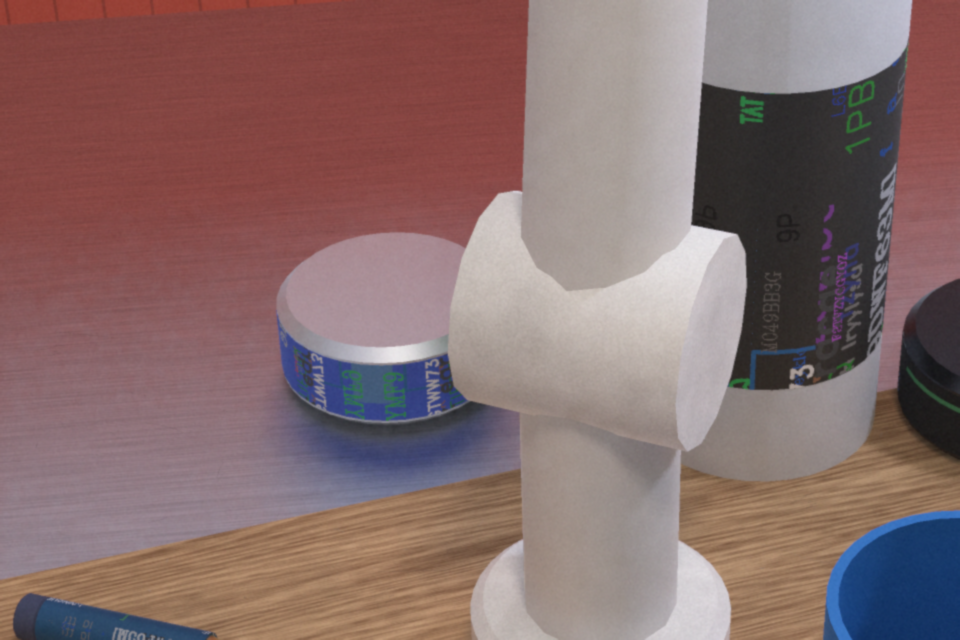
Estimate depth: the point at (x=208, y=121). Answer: About 39.1 inches from the camera.
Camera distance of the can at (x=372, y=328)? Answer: It's about 31.1 inches away.
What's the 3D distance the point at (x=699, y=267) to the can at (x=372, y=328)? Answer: 9.3 inches
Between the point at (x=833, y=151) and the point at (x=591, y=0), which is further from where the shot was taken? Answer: The point at (x=833, y=151) lies farther out.
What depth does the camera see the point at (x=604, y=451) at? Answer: It's 23.8 inches away.
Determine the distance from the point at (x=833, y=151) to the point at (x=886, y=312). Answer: It's about 6.8 inches.
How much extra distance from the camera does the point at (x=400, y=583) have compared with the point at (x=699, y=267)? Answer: by 6.0 inches
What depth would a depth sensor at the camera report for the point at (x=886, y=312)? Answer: 33.5 inches.
